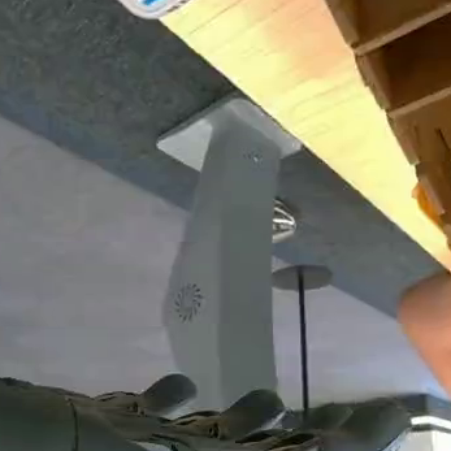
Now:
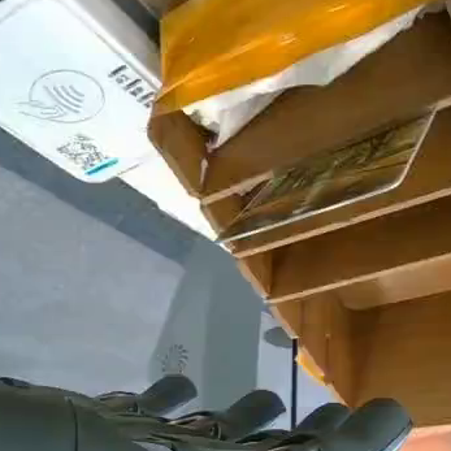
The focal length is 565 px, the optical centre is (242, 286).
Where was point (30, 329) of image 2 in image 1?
[33, 288]
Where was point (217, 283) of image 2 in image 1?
[228, 220]
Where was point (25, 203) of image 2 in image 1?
[20, 152]
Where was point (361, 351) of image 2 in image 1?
out of view
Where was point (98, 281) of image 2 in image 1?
[99, 232]
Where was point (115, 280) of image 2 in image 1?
[117, 230]
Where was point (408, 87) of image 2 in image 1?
out of view
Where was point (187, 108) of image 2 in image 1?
out of view
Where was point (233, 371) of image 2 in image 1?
[249, 308]
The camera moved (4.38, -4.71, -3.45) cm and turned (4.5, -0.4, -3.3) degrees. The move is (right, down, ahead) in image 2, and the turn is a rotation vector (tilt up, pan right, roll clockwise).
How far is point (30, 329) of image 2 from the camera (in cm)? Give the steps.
In image 1: (33, 288)
Lens distortion: small
With the camera's turn undone = (33, 288) rotated by (-4.5, 0.4, 3.3) degrees = (36, 320)
Parallax in y = 320 − 329 = -9 px, too small to triangulate
Depth ≈ 271.6 cm
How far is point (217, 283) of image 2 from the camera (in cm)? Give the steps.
In image 1: (228, 220)
Lens distortion: small
With the camera's turn undone = (228, 220) rotated by (-4.5, 0.4, 3.3) degrees = (235, 264)
Parallax in y = 264 − 283 = -19 px
Pixels from centre = 264 − 286 = -22 px
Depth = (focal length × move down − pixels from centre × move ahead) / parallax = (565 × (-4.71) − (-22) × (-3.45)) / (-19) = (-2661.15 − 75.9) / (-19) = -2737.05 / (-19) = 144.1 cm
